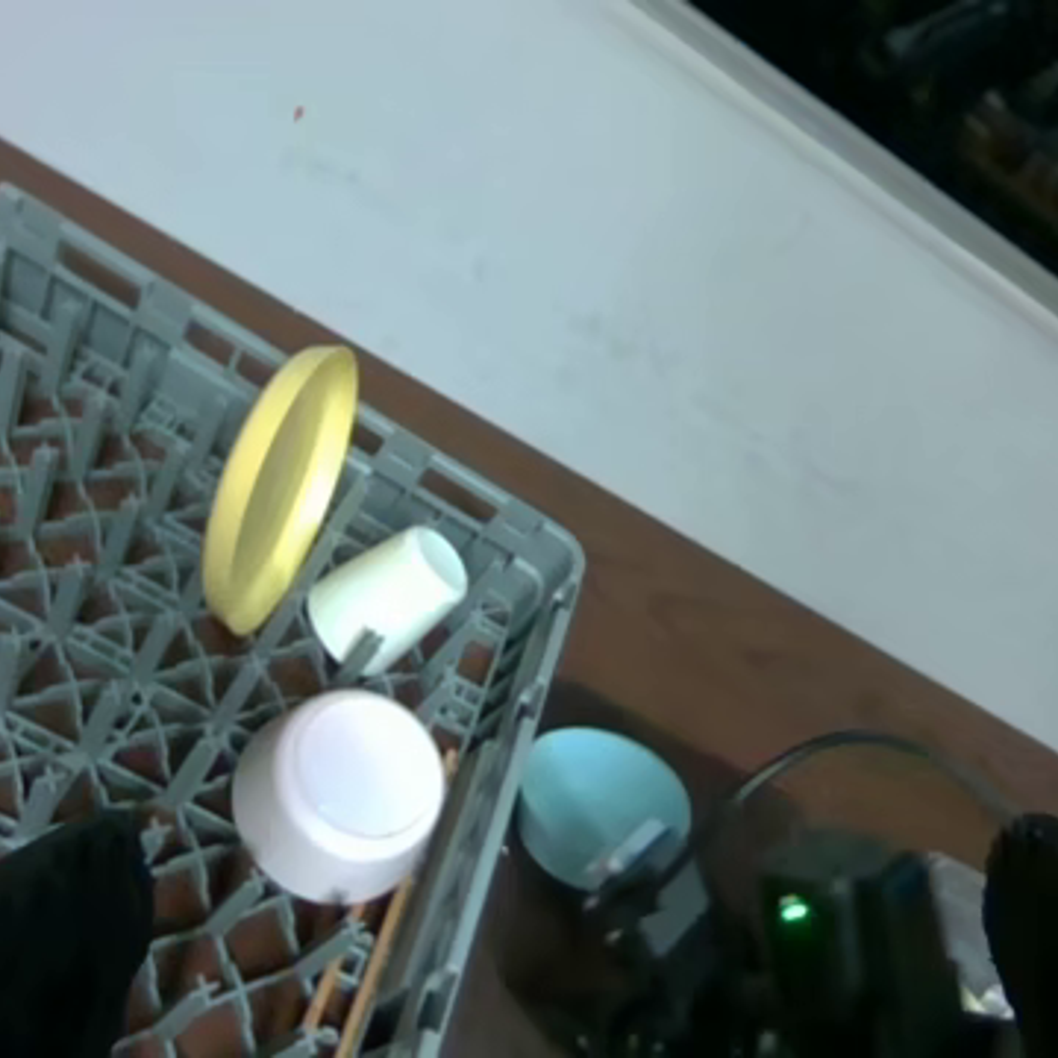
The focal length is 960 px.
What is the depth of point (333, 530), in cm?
68.2
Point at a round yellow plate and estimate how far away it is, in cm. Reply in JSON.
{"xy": [295, 436], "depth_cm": 55.4}
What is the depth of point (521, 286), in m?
0.79
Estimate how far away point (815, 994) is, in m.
0.39
